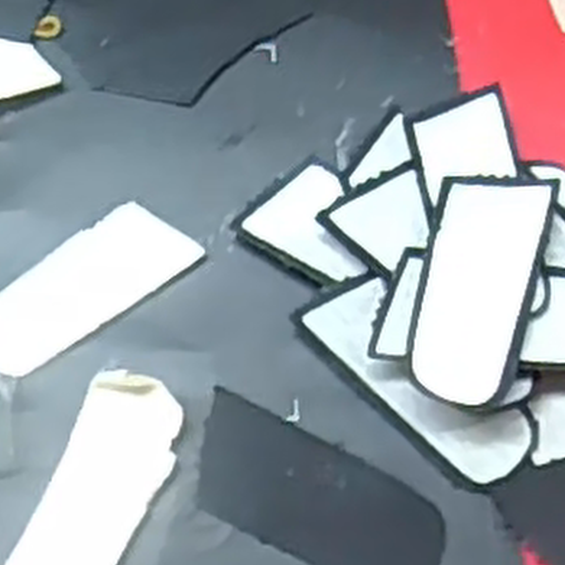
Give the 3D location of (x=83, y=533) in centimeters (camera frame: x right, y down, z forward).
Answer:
(-5.6, 6.9, 32.8)

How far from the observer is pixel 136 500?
333 millimetres

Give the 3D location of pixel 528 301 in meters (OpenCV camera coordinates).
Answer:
(0.069, 0.005, 0.333)

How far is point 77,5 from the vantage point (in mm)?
379

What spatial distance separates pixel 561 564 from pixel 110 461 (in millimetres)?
127

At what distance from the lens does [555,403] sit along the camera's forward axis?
34.6 centimetres

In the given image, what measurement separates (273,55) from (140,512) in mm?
150

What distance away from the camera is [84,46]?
0.375 meters

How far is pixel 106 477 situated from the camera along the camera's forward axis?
0.333 metres

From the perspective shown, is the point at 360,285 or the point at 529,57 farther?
the point at 529,57

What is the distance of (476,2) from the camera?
386mm

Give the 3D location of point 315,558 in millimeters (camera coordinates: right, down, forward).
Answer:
(9, 76, 334)

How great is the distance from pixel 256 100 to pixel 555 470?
0.470 ft

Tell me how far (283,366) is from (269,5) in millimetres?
122

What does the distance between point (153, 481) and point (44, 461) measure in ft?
0.108

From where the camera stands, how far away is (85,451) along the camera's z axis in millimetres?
334

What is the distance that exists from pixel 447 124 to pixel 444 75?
32 millimetres

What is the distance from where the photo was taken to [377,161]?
351 millimetres

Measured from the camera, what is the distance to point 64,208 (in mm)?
362

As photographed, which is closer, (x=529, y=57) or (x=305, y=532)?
(x=305, y=532)

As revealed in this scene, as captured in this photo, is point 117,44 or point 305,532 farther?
point 117,44
